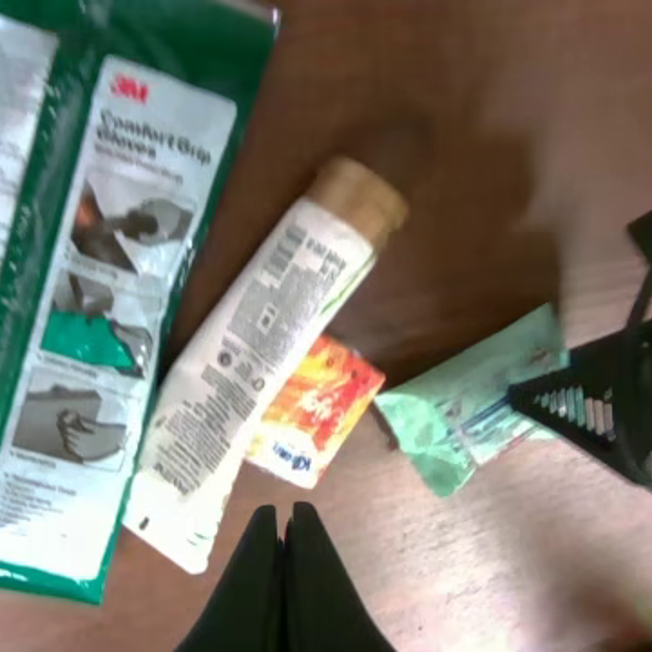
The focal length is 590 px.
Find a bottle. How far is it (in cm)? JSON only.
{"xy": [310, 265], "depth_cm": 26.9}
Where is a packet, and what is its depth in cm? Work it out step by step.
Location: (455, 422)
Edges: (462, 353), (511, 444)
Size in the image = sqrt((511 - 462)^2 + (444 - 353)^2) = 103 px
Physical size: about 6.3 cm
Distance = focal length * physical size / size in the image = 590 * 6.3 / 103 = 36.1 cm
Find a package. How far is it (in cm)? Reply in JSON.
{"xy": [76, 105], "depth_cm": 25.6}
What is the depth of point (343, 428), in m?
0.317
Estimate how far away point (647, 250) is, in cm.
27.9
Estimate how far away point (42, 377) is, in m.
0.276
